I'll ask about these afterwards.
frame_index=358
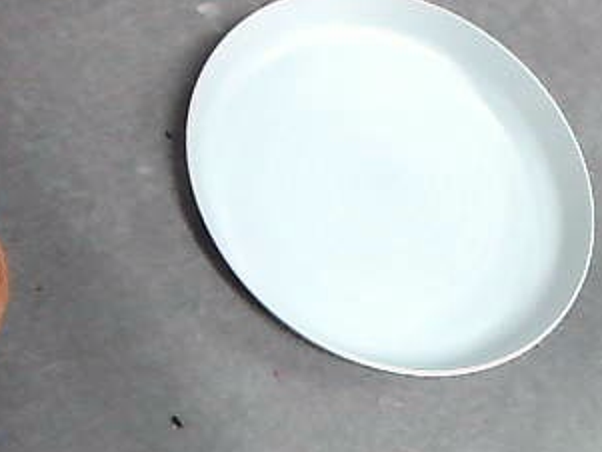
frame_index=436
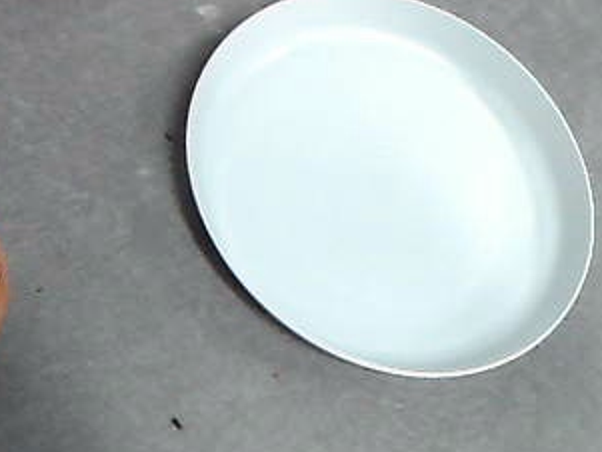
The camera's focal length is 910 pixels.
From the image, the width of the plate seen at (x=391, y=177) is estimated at 7.4 inches.
